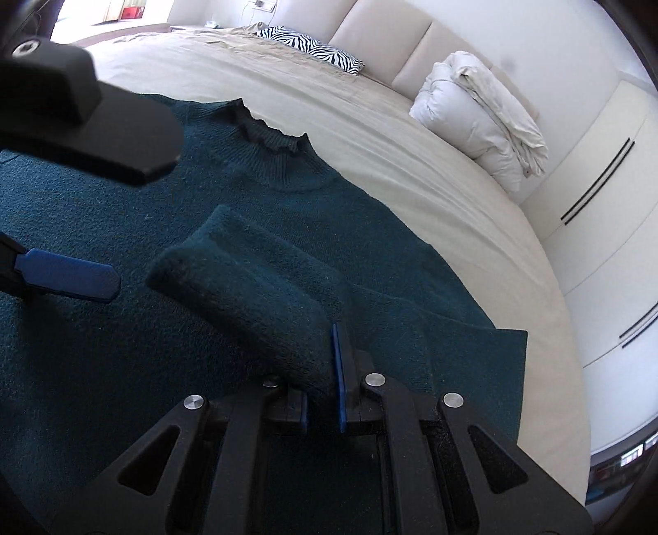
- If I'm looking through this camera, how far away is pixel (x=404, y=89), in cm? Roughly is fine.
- 117 cm
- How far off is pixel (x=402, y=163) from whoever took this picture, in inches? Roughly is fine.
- 17 in
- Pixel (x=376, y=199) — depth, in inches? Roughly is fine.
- 11 in
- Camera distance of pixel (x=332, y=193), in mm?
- 260 mm
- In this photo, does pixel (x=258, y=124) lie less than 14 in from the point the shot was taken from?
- yes
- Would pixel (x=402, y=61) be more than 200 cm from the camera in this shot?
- no
